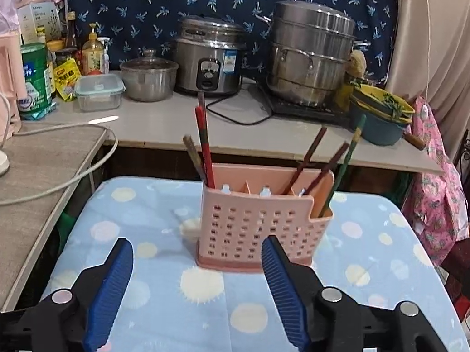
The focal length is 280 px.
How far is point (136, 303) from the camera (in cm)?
33.4
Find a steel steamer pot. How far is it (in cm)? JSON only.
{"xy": [312, 36], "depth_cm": 69.2}
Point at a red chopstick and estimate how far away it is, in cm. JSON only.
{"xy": [198, 110], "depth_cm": 26.8}
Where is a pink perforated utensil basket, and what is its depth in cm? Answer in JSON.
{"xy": [239, 218], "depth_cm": 33.9}
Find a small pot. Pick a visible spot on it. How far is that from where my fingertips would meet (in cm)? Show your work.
Where the fingertips would meet: pixel (195, 240), depth ≈ 13.1 cm
Small pot: pixel (148, 78), depth ≈ 80.3 cm
Forward = object depth - fingertip depth = 80.3 - 13.1 = 67.2 cm
Right of the fingertips ≈ -14.3 cm
Down from the fingertips ≈ -30.7 cm
Total distance = √(forward² + right² + down²) = √(67.2² + (-14.3)² + (-30.7)²) = 75.3 cm
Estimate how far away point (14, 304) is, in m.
0.251
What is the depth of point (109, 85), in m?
0.765
